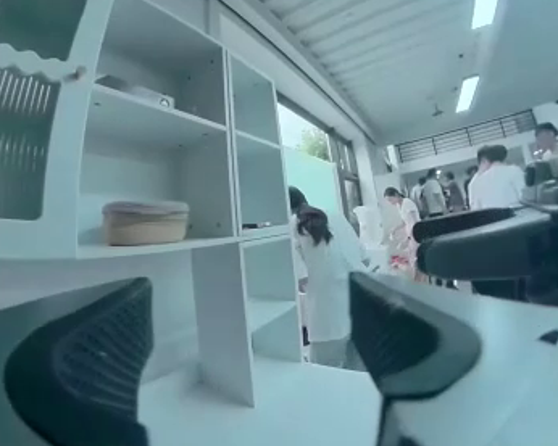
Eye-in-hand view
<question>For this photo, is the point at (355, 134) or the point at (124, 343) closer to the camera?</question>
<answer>the point at (124, 343)</answer>
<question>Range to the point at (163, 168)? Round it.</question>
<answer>approx. 29 in</answer>
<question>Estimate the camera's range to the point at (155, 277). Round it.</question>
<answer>approx. 31 in</answer>
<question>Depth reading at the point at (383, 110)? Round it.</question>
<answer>approx. 147 in</answer>
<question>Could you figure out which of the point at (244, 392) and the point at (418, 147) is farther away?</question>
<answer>the point at (418, 147)</answer>
